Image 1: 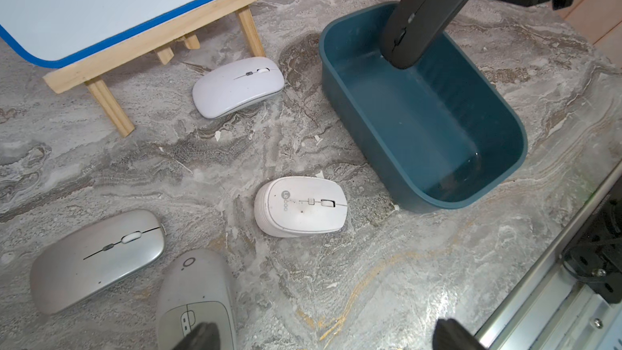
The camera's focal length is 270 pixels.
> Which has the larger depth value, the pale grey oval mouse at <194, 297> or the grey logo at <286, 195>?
grey logo
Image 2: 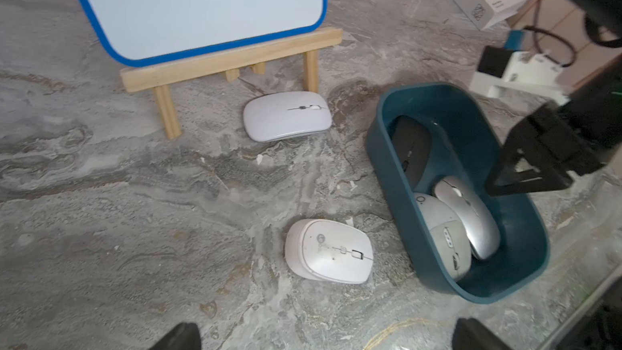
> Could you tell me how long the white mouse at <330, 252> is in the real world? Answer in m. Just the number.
0.098
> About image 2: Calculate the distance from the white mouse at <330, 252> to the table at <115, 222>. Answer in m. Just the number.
0.208
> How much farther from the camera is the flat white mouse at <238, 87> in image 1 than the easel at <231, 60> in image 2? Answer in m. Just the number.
0.055
